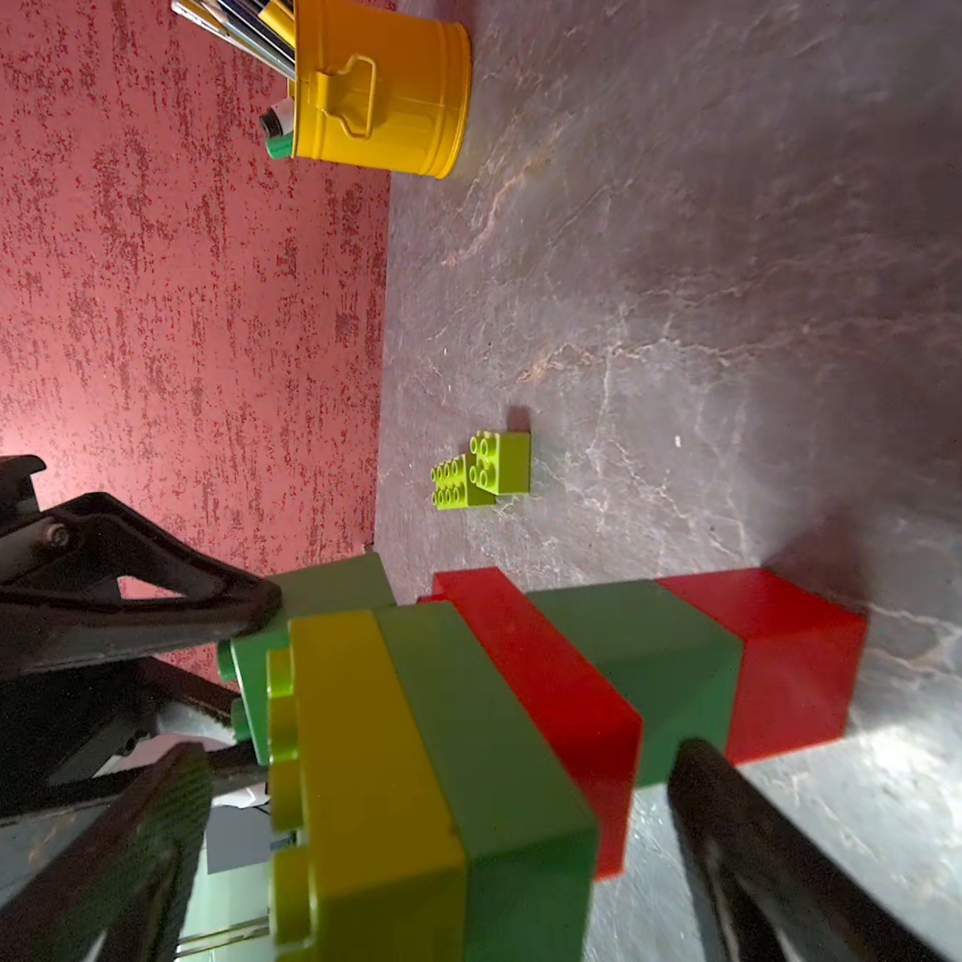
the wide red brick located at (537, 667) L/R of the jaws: Right
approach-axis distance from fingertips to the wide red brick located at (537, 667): 1.6 cm
